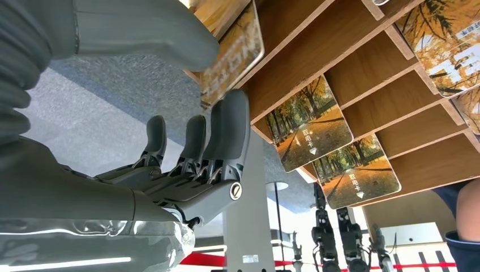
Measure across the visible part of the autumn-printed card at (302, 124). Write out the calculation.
True size ≈ 4.9 cm
Endpoints: (273, 139), (339, 107)
Size in the image = √((339 − 273)² + (139 − 107)²) = 73 px
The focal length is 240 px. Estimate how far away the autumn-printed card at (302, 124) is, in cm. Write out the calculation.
Depth = focal length × true size / size in the image = 240 × 4.9 / 73 = 16.1 cm
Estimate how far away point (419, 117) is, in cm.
15.1
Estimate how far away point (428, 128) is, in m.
0.146
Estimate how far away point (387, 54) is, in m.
0.133
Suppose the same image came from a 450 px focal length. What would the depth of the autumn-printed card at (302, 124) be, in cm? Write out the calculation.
Depth = focal length × true size / size in the image = 450 × 4.9 / 73 = 30.2 cm
